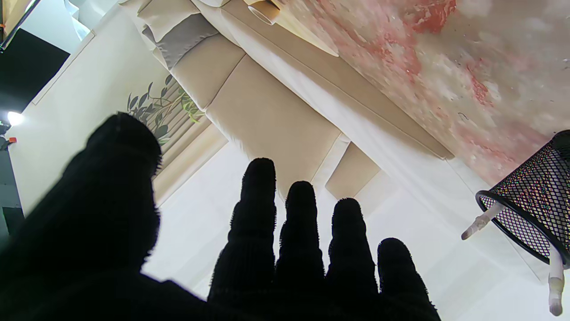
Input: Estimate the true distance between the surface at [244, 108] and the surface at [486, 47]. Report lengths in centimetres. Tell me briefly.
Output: ~53.8 centimeters
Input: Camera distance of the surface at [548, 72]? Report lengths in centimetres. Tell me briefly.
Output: Maybe 20.3 centimeters.
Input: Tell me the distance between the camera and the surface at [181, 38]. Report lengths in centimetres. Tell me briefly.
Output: 80.5 centimeters, roughly.
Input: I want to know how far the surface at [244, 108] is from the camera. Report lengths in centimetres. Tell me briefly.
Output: Maybe 67.1 centimeters.
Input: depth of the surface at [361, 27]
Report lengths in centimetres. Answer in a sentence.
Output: Its depth is about 41.5 centimeters.
